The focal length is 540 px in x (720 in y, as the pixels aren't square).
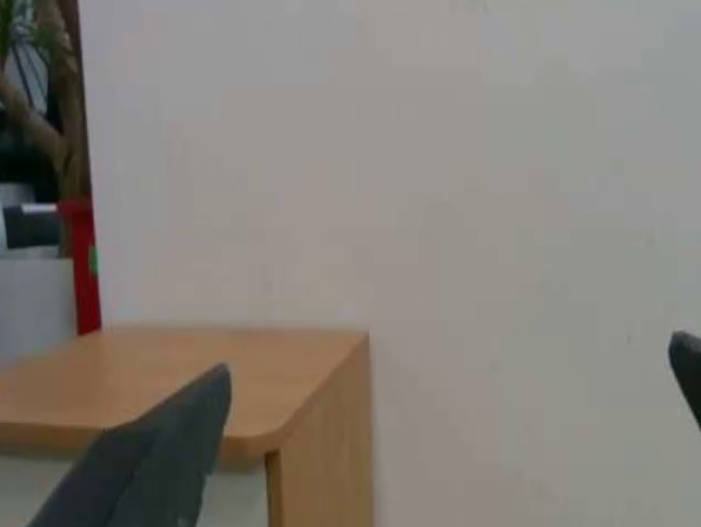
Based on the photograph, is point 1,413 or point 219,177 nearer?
point 1,413

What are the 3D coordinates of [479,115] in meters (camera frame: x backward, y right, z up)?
(-0.703, 0.167, 0.143)

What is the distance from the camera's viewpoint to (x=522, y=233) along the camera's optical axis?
70.2 cm

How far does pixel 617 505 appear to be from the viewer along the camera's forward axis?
0.704 meters

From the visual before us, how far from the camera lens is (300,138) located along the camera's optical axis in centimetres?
77.0

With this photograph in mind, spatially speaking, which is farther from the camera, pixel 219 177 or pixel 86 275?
pixel 86 275

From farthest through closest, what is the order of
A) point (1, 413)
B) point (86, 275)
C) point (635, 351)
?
1. point (86, 275)
2. point (635, 351)
3. point (1, 413)

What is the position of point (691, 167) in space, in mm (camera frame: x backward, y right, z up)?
(-639, 423, 91)

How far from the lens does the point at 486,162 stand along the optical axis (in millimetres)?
706

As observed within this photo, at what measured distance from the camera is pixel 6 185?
1868 mm

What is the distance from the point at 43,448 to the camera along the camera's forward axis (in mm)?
501

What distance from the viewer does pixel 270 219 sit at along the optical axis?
79.4 centimetres

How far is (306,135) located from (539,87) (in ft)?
1.022

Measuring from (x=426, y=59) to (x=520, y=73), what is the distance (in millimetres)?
121

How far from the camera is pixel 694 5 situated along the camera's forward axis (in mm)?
622

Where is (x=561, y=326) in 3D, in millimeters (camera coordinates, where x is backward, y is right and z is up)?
(-700, 282, -62)

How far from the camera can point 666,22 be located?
63.2cm

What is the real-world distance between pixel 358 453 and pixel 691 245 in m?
0.468

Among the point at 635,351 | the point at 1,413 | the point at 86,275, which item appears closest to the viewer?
the point at 1,413

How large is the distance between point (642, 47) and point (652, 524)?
47.3 centimetres

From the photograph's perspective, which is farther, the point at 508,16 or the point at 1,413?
the point at 508,16

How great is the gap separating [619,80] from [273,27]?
454 mm

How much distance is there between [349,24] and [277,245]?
0.246m
